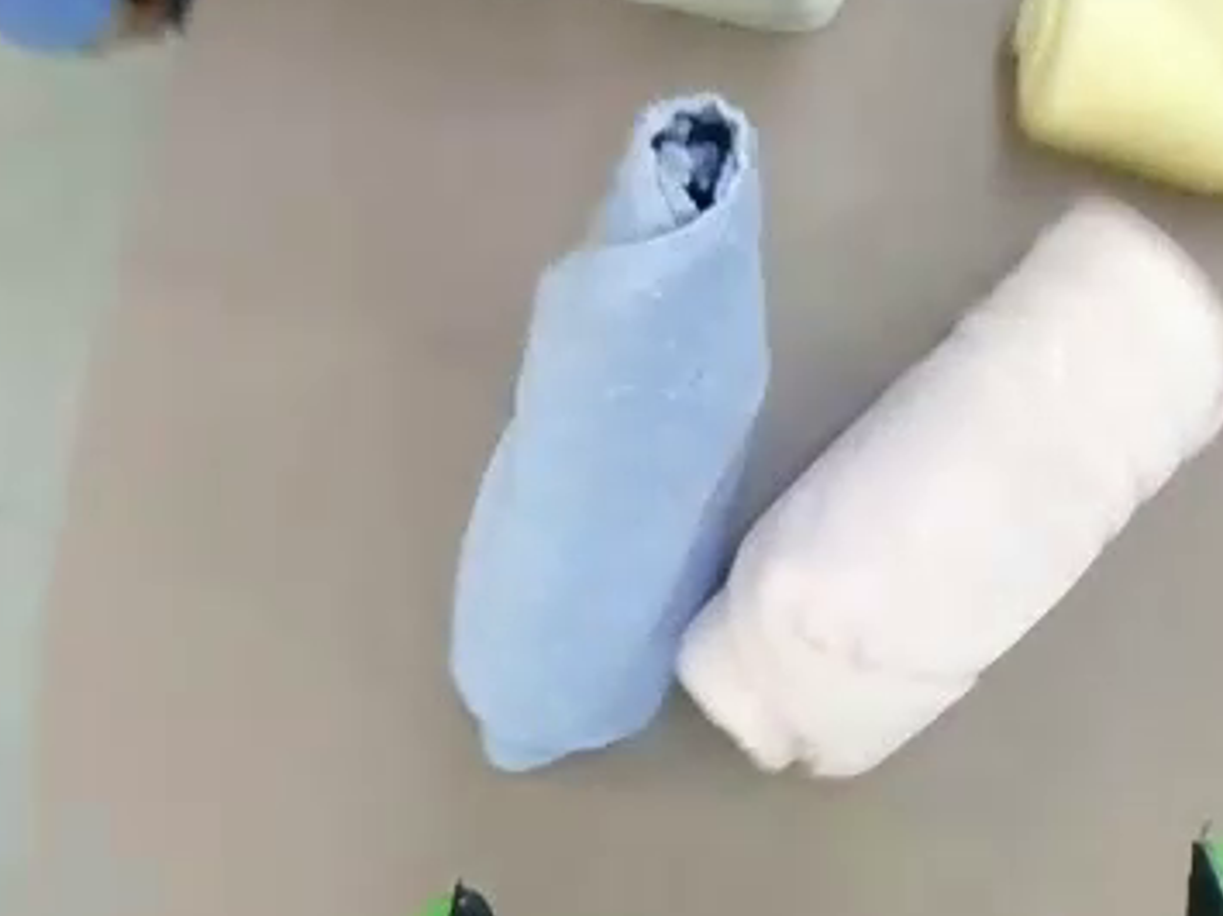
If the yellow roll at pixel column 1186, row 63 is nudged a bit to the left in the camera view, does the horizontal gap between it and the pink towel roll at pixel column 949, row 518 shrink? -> Yes
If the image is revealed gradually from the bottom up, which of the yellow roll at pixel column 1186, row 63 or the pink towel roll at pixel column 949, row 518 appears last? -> The yellow roll
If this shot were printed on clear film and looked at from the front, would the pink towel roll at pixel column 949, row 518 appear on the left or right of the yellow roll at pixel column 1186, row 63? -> Left
